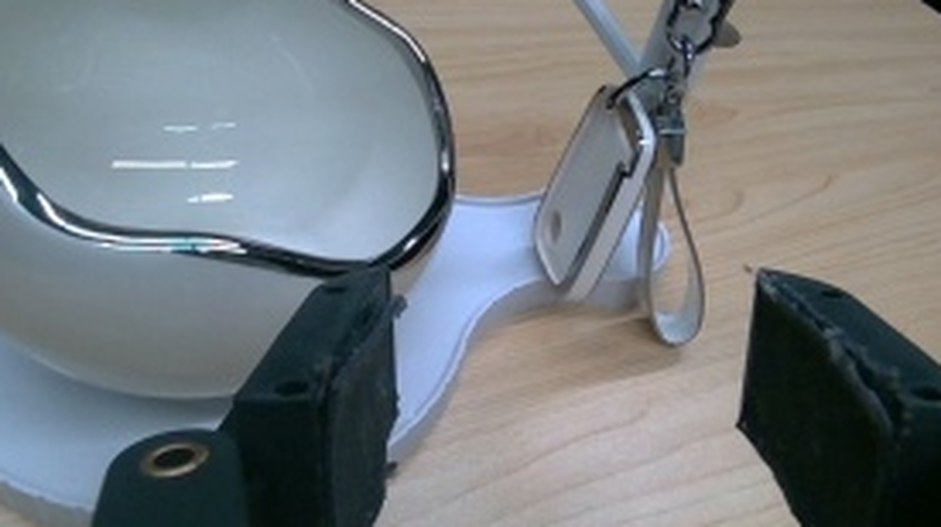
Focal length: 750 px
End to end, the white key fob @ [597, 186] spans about 6.8 centimetres.
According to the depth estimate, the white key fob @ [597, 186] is 24.2 centimetres from the camera.
